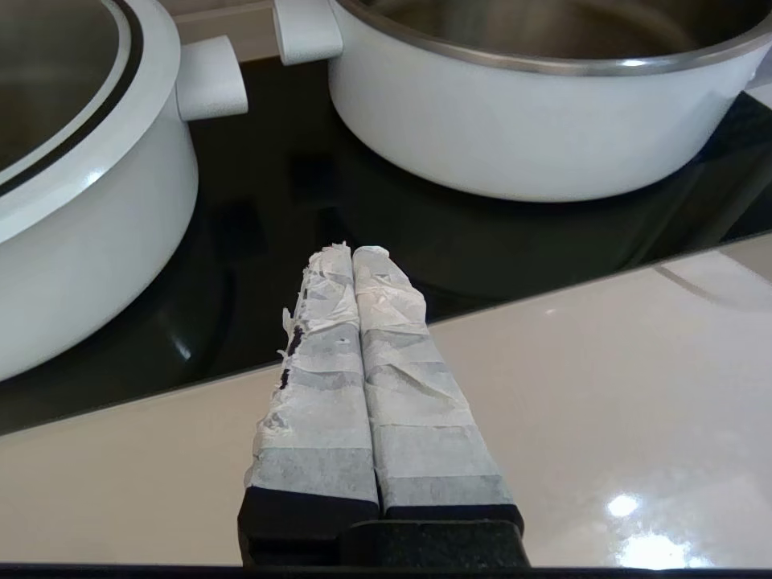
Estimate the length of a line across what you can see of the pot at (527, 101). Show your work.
Actual span ≈ 27.7 cm
Opposite edges: (332, 101), (733, 101)
Apparent span = 733 - 332 = 401 px
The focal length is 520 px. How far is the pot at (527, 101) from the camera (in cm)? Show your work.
Distance = focal length · actual span / apparent span = 520 · 27.7 / 401 = 35.9 cm
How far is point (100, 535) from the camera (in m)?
0.255
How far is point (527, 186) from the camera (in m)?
0.362
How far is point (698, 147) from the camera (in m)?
0.379
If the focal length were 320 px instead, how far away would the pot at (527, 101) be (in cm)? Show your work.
Distance = focal length · actual span / apparent span = 320 · 27.7 / 401 = 22.1 cm
